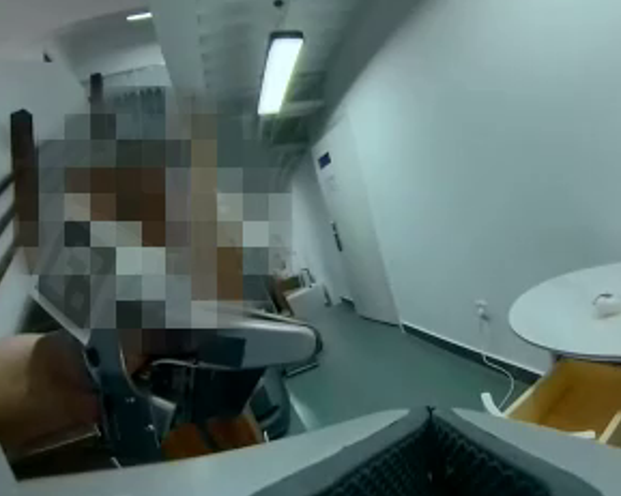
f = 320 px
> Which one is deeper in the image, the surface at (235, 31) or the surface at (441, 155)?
The surface at (235, 31) is the more distant one.
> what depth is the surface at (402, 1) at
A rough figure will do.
Somewhere near 1.6m.
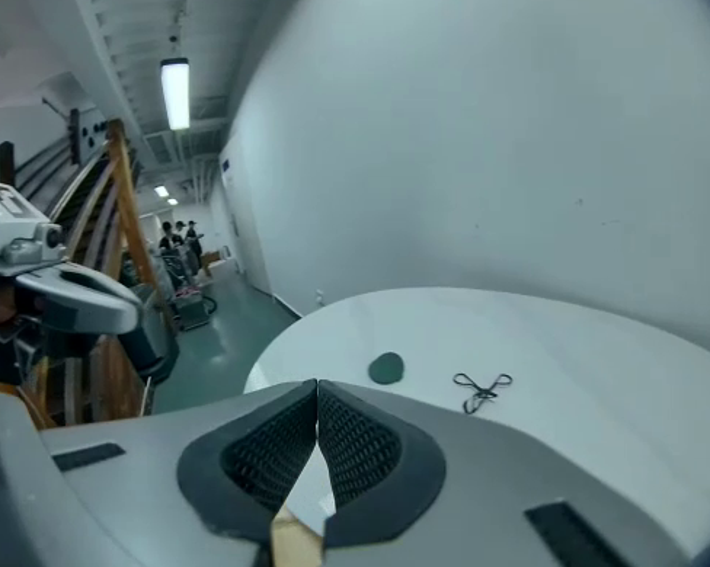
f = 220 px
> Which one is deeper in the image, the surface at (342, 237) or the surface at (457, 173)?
The surface at (342, 237) is the more distant one.
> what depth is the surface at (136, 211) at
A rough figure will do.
Somewhere near 1.4m.
